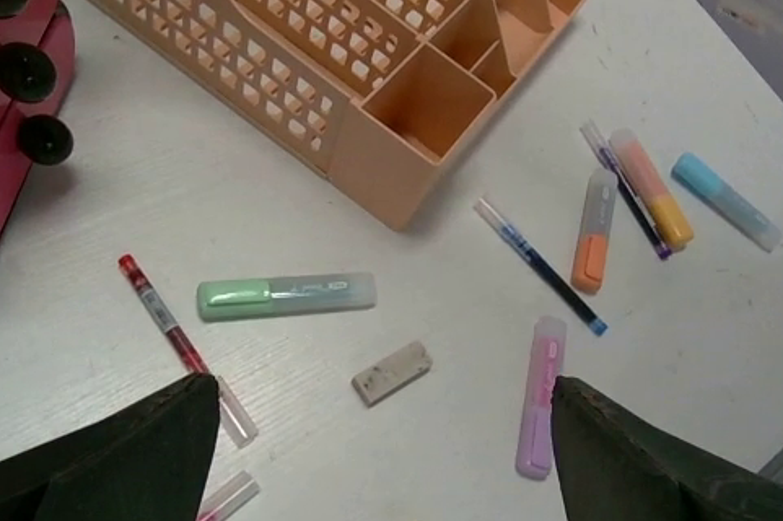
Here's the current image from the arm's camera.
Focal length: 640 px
1. Is pulling the green highlighter @ (x=259, y=297) to the right in the photo a way to move it away from the purple highlighter @ (x=534, y=459)?
no
2. If fog creeps into the image from the bottom edge, which of the green highlighter @ (x=259, y=297) or the purple highlighter @ (x=534, y=459) is swallowed first?
the purple highlighter
3. Copying the photo's arrangement of the orange highlighter @ (x=591, y=248) and the green highlighter @ (x=259, y=297) onto a shelf, which side would the green highlighter @ (x=259, y=297) occupy, right or left?
left
4. The purple highlighter @ (x=534, y=459) should sit in the middle of the final image. Adding canvas is not allowed, only trimming: which side, right or left?
left
5. Which side of the frame, left or right, holds the orange highlighter @ (x=591, y=248)?
right
